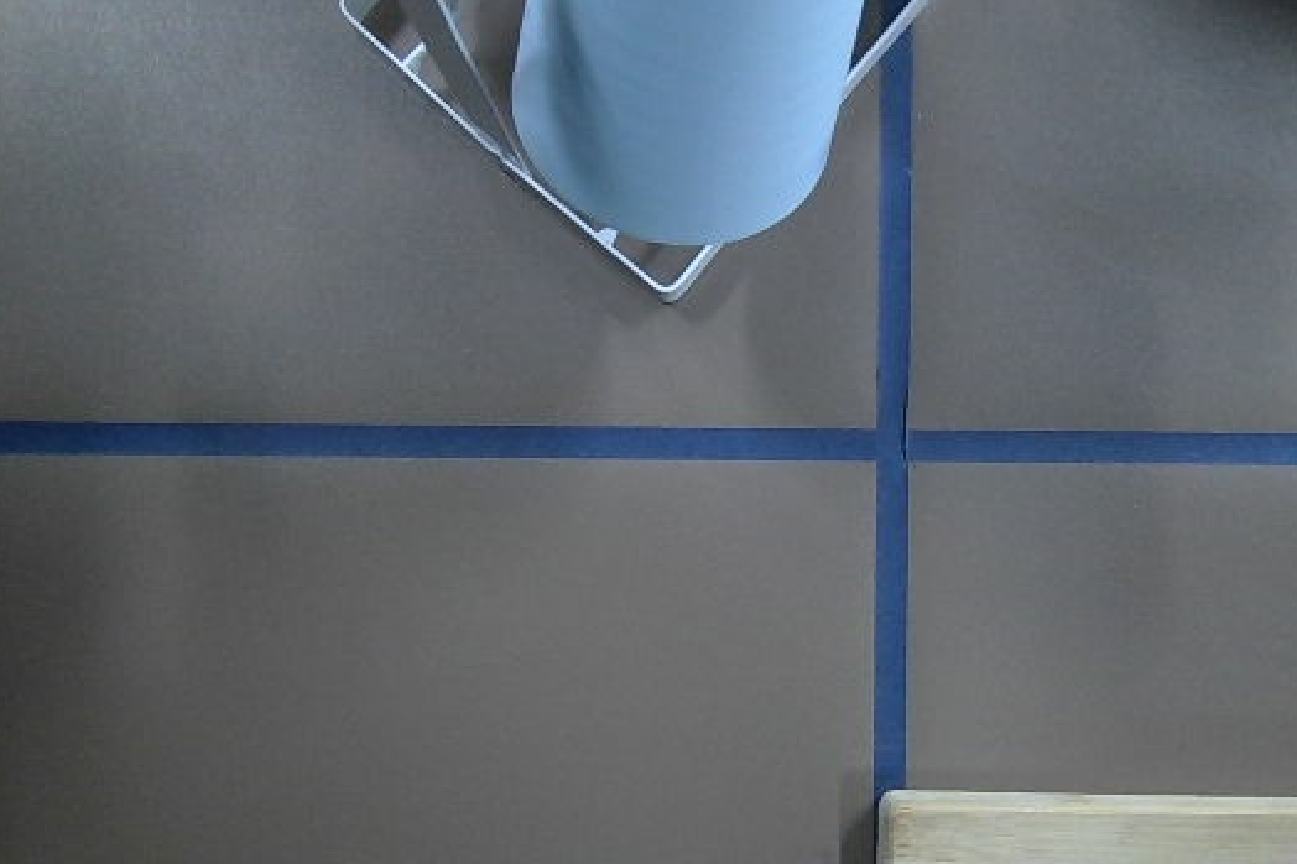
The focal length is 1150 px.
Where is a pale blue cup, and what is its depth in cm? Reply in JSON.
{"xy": [676, 75], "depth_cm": 21.7}
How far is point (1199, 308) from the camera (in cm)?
35.5
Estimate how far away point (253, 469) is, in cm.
35.5
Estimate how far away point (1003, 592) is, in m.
0.35
